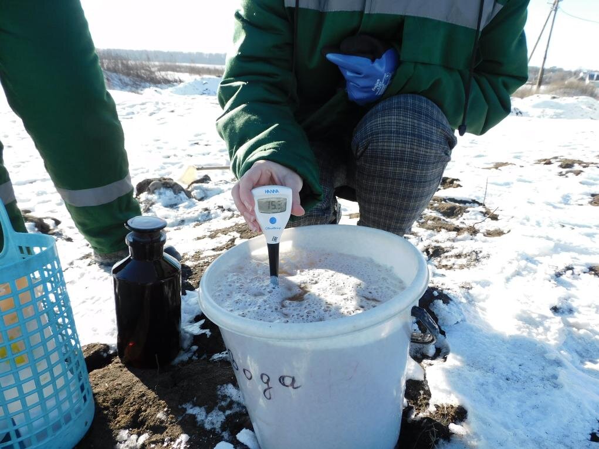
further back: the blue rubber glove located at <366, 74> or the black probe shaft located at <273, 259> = The blue rubber glove.
